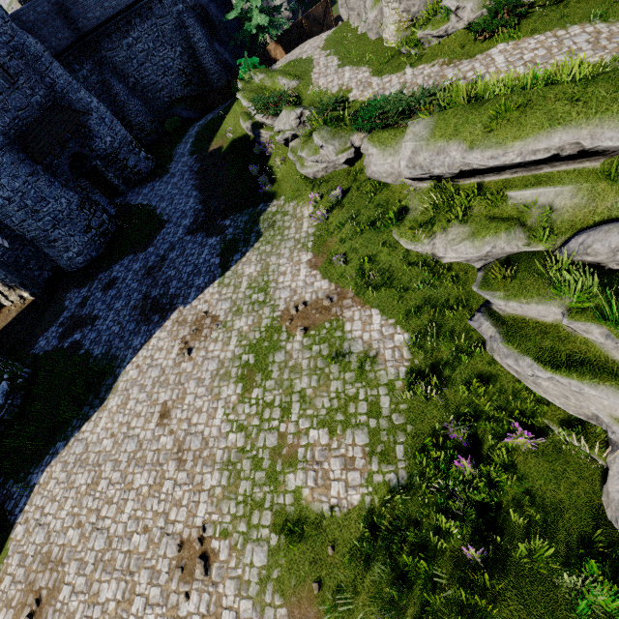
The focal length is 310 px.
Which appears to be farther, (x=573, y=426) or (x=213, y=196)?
(x=213, y=196)

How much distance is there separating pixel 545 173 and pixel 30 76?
28.3 meters

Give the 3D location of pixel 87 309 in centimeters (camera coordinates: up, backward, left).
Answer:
(-3, -1762, 1264)

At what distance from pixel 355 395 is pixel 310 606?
195 inches

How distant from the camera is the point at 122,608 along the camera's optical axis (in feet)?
27.5

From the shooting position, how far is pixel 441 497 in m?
7.08

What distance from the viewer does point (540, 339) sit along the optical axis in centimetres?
680

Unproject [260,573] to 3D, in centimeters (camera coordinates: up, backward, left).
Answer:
(-658, -772, 122)

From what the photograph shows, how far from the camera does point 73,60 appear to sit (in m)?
24.0

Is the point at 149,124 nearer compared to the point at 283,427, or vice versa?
the point at 283,427

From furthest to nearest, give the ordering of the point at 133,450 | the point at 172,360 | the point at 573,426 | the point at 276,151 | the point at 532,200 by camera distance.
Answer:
the point at 276,151 → the point at 172,360 → the point at 133,450 → the point at 532,200 → the point at 573,426

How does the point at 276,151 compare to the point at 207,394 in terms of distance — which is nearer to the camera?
the point at 207,394

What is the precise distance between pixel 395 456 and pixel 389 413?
1.11 meters

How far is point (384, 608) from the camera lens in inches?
253

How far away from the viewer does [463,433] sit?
7.83m

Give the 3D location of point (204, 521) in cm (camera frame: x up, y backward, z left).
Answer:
(-607, -885, 300)

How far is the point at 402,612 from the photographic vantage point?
627cm

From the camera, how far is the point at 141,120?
91.9ft

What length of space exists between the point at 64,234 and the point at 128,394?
13.2 metres

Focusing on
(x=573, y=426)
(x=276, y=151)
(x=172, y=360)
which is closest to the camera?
(x=573, y=426)

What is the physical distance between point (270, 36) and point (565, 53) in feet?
80.7

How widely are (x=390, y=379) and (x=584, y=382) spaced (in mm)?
4395

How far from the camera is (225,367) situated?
1153 cm
